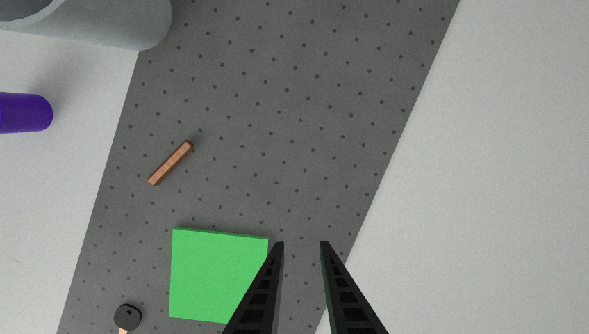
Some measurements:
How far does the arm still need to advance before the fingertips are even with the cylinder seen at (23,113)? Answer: Close to 8.0 centimetres.
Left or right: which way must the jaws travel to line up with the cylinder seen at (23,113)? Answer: Looks like left.
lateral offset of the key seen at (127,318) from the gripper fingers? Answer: My estimate is 14.2 centimetres left.
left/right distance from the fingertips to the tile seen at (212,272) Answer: About 7.0 centimetres left, I think.
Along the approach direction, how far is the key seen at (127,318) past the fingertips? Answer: That'd be 10.6 centimetres.
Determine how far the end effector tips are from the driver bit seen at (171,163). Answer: My estimate: 13.9 centimetres.
